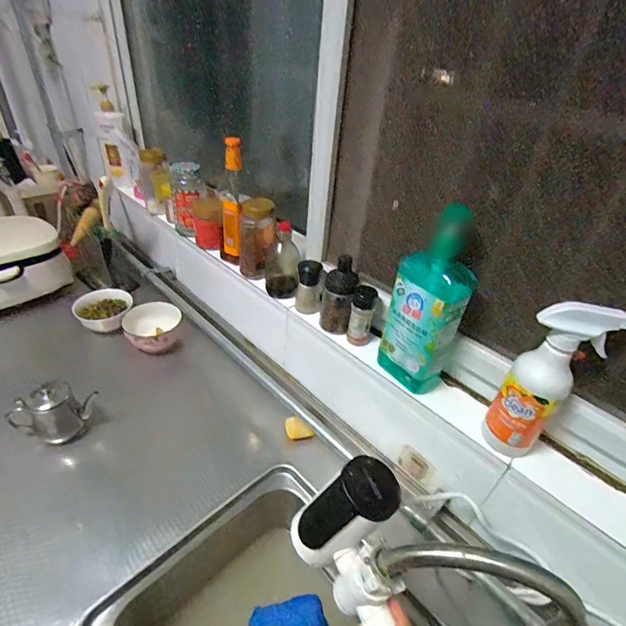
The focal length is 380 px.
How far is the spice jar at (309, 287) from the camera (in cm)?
70.7
